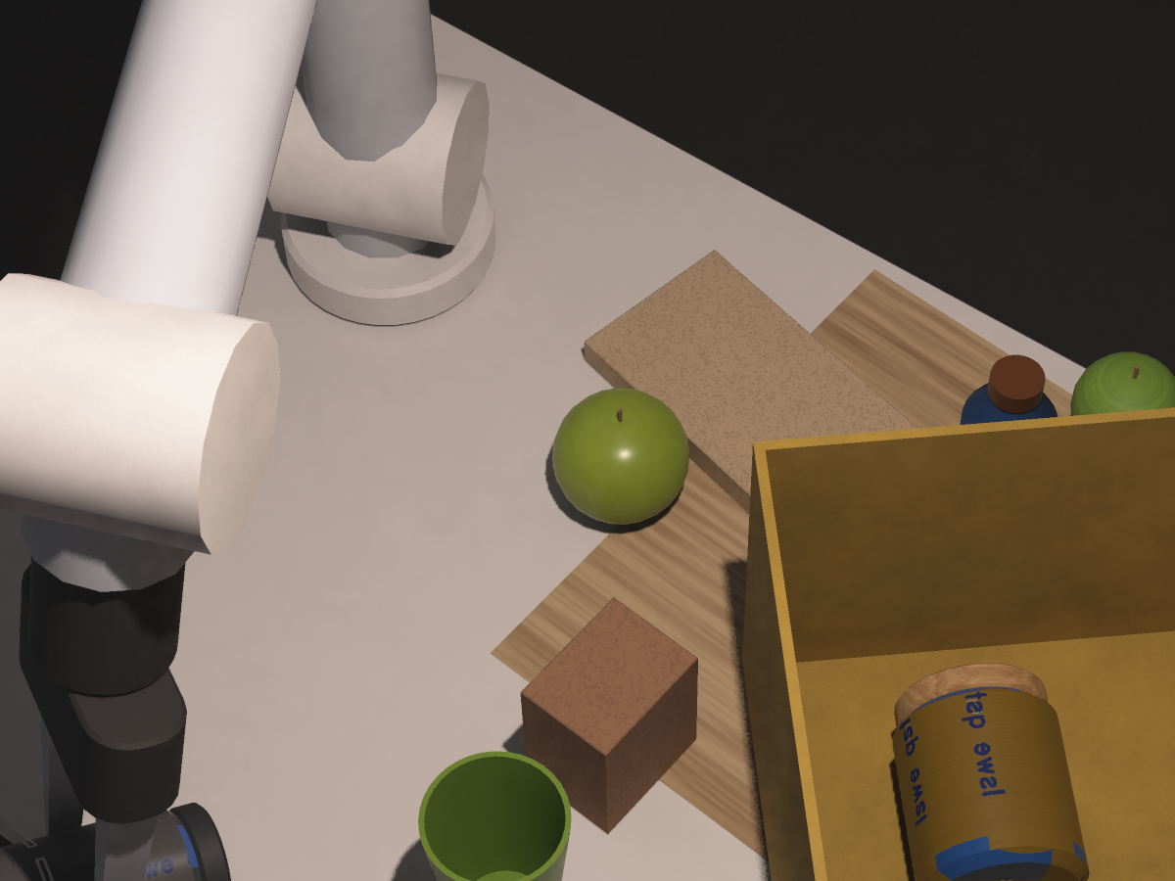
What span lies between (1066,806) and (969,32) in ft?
5.350

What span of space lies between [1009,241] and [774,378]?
3.850 ft

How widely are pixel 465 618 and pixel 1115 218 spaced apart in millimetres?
1378

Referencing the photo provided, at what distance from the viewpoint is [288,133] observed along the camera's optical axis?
64.64 inches

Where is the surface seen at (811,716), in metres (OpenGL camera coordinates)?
(0.124, -0.153, -1.563)

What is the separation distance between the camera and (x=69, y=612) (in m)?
1.226

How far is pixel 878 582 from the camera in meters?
1.518

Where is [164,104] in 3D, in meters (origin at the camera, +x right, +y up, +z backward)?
(-0.183, 0.146, -1.218)

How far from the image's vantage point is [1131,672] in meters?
1.574

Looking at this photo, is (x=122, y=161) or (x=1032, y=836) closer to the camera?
(x=122, y=161)

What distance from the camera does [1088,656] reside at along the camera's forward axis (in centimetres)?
158.1

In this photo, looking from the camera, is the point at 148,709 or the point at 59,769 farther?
the point at 59,769

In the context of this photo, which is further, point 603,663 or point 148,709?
point 603,663

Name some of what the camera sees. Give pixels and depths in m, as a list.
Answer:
- box (612, 713): 1.466 m

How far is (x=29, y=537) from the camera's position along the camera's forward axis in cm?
121.2

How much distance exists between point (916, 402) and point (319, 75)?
406mm

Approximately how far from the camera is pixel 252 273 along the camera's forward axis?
175.1 cm

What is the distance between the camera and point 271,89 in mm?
1245
